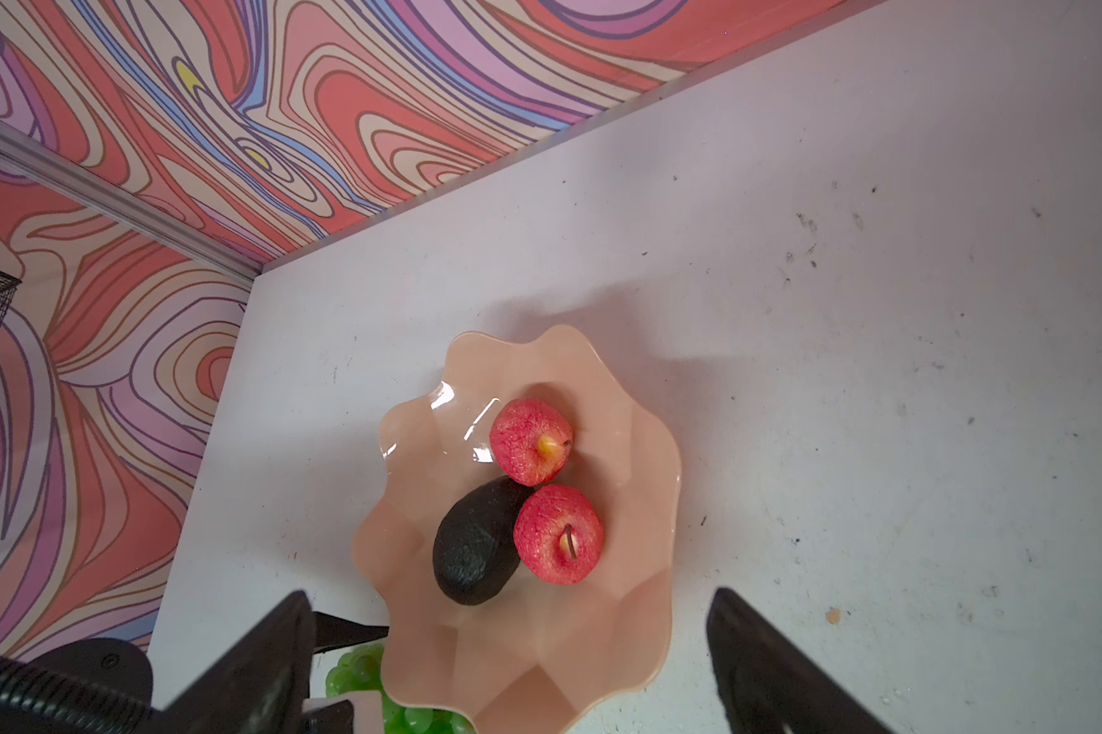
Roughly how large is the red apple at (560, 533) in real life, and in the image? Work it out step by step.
Actual size ≈ 5.3 cm
Edges: (528, 566), (591, 503)
Size in pixels = sqrt((591 - 528)^2 + (566 - 503)^2) = 89 px
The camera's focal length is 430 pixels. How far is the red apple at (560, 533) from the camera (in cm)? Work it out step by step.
Depth = focal length * actual size / size in pixels = 430 * 5.3 / 89 = 25.6 cm
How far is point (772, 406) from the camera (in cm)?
26.8
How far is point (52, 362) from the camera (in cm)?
59.9
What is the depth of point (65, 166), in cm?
62.4
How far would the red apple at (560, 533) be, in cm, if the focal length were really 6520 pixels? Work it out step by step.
Depth = focal length * actual size / size in pixels = 6520 * 5.3 / 89 = 388.3 cm
